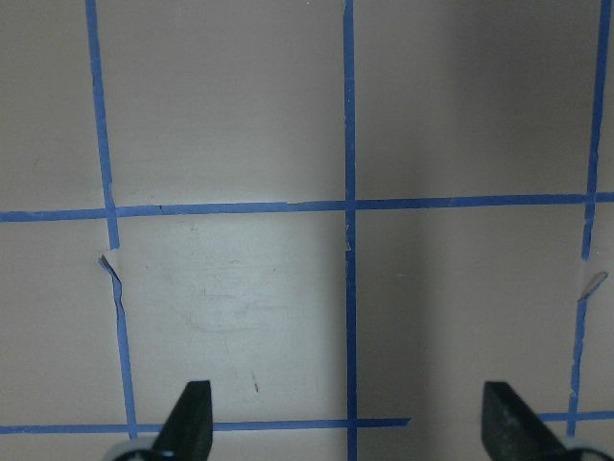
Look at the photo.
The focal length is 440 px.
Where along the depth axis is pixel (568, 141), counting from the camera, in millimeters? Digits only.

437

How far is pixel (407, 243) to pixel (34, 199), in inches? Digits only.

15.0

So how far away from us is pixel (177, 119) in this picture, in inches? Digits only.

17.1

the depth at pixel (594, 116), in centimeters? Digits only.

43.3

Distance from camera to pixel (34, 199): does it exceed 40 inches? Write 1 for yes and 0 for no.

0

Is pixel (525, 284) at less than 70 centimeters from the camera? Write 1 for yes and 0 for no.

1

